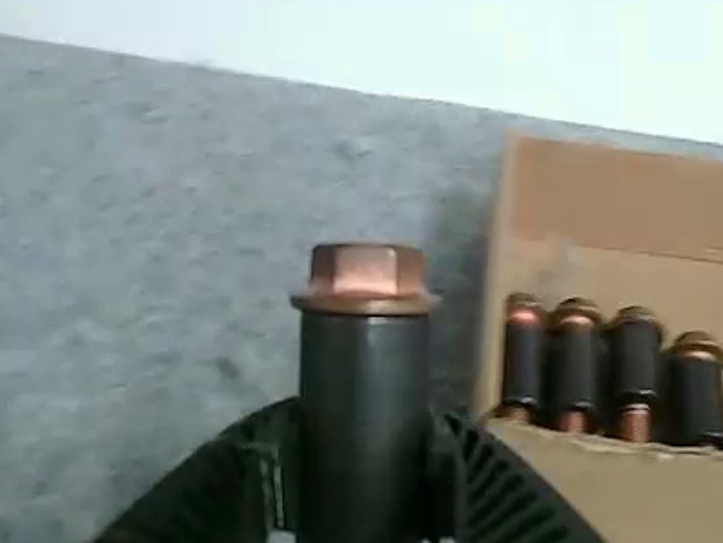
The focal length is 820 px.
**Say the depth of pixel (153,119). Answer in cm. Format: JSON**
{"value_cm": 44.8}

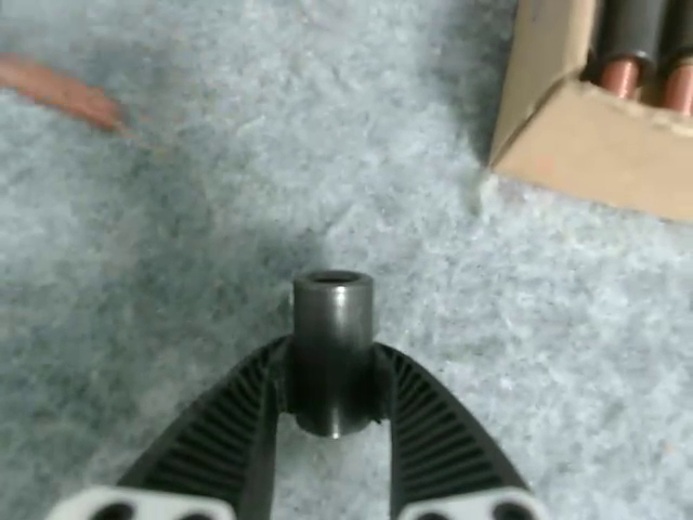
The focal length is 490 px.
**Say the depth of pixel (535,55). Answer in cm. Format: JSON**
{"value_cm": 12.8}

